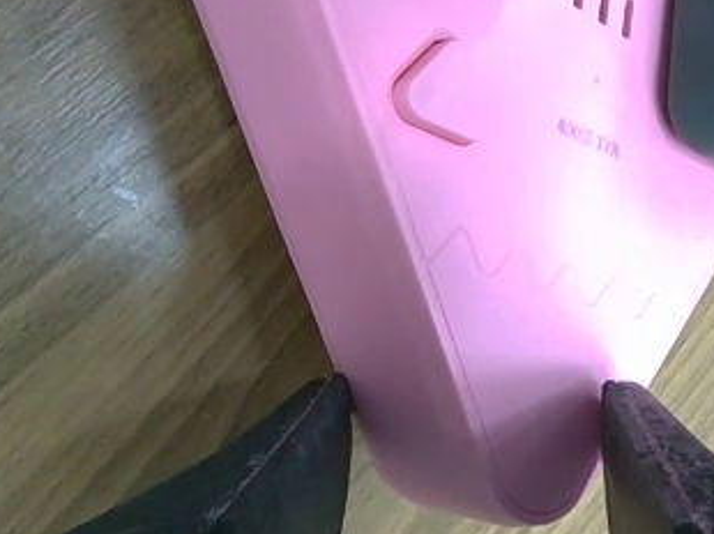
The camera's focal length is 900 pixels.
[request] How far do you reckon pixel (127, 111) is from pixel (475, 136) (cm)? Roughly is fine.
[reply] Just about 5 centimeters.
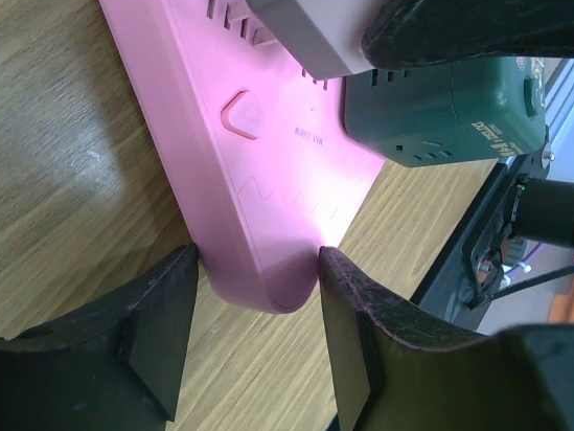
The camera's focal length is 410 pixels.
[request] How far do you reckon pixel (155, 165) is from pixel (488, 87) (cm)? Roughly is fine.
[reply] Just about 11 centimeters.
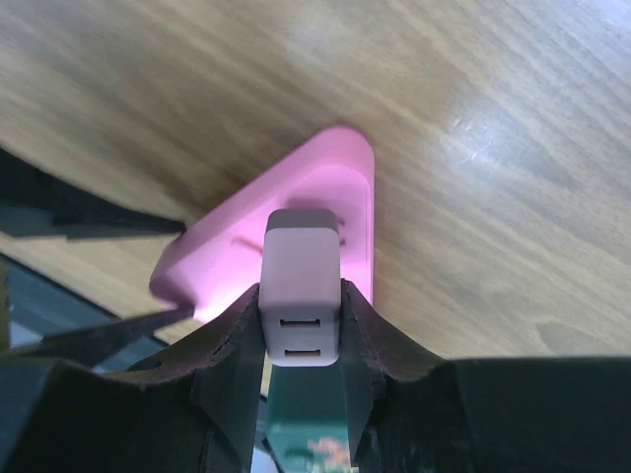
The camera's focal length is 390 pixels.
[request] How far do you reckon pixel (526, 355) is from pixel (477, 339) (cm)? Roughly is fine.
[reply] Just about 3 centimeters.
